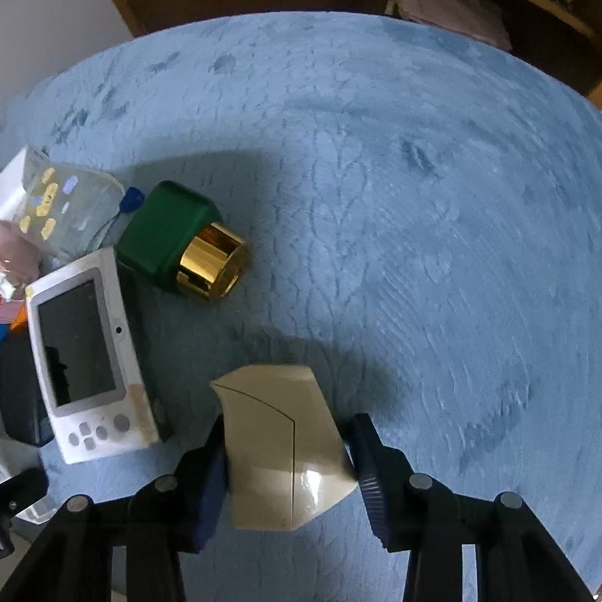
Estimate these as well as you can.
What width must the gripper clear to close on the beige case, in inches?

1.5in

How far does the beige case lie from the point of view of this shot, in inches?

3.9in

